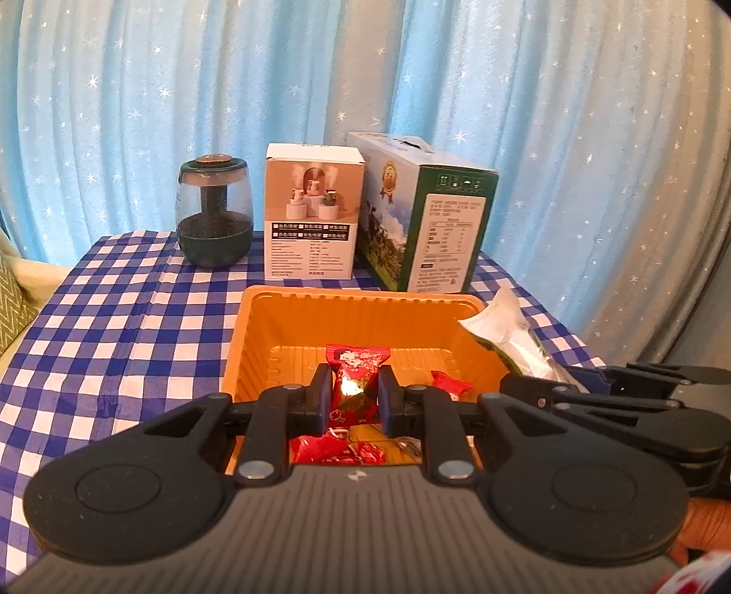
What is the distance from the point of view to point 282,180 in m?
0.43

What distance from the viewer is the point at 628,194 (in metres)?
0.71

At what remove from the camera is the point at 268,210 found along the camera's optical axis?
0.44 meters

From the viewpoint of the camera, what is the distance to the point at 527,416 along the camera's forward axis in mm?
78

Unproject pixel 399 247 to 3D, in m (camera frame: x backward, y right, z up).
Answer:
(-0.437, 0.057, 0.053)

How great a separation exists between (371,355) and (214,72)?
72.0 centimetres

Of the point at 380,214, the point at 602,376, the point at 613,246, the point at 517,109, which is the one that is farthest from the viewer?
the point at 613,246

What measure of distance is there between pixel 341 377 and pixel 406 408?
0.174ft

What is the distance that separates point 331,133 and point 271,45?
25.0 cm

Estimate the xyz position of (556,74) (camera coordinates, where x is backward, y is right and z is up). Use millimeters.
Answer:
(-567, 462, 493)

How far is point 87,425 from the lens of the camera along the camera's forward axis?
238 millimetres

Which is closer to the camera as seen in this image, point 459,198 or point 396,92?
point 459,198

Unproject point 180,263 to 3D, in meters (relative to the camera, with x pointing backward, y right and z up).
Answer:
(-0.501, -0.285, 0.040)

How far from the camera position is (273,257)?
0.48m

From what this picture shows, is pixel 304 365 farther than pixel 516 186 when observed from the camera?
No

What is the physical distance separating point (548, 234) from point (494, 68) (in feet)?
1.48

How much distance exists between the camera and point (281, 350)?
37.2 cm

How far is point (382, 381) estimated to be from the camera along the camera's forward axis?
12.3 centimetres

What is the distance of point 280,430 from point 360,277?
462 millimetres

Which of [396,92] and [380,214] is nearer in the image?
[380,214]

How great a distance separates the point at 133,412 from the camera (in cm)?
26.8

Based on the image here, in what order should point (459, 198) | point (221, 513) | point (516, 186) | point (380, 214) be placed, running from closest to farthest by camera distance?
point (221, 513)
point (459, 198)
point (380, 214)
point (516, 186)

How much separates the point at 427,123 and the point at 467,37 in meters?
0.22
